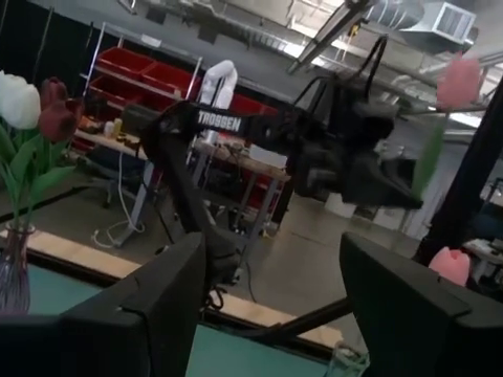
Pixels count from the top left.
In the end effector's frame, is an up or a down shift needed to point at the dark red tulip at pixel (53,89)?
Up.
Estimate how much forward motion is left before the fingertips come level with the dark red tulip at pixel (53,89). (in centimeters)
28.3 cm.
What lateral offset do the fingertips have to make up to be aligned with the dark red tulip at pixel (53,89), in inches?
8.6 in to the left.
